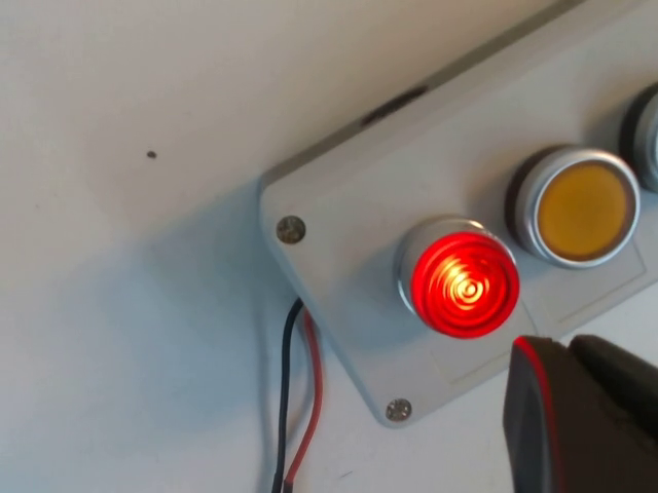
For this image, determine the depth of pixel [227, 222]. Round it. Somewhere near 21 centimetres.
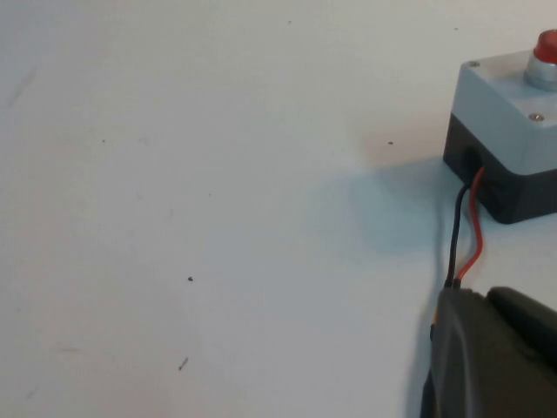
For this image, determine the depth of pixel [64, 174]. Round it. Somewhere near 37 centimetres.
